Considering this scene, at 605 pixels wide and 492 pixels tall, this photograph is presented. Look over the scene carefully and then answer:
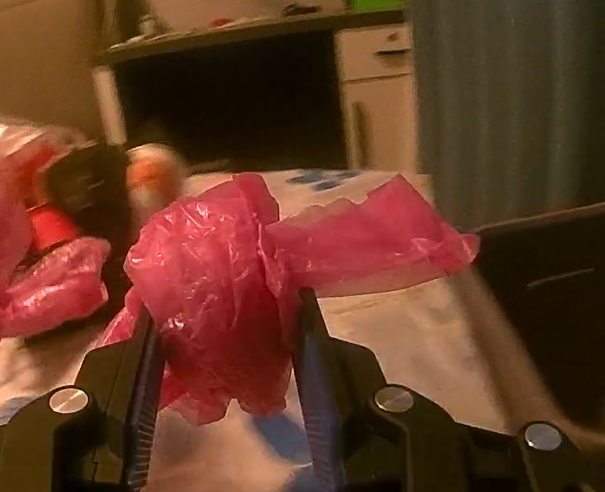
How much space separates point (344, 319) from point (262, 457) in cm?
11.6

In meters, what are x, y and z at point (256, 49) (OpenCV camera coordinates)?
(-0.137, -0.620, 1.496)

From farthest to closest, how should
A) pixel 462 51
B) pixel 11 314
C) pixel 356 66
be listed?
pixel 356 66 → pixel 462 51 → pixel 11 314

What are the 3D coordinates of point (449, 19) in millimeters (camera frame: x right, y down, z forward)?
(328, -468, 959)

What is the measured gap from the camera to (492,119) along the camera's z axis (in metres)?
0.866

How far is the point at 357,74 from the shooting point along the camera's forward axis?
4.382 feet

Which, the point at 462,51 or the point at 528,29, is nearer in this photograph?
the point at 528,29

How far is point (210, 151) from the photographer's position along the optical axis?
5.665ft

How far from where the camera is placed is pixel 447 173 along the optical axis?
117.7 cm

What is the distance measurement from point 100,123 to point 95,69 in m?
0.302

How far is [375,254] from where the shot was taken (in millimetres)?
132

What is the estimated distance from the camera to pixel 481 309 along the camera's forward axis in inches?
11.93

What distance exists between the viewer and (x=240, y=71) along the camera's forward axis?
155.9cm

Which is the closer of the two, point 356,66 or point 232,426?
point 232,426

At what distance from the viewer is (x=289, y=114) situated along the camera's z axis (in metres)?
1.598

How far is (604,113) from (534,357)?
380mm

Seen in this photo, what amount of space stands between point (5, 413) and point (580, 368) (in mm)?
500
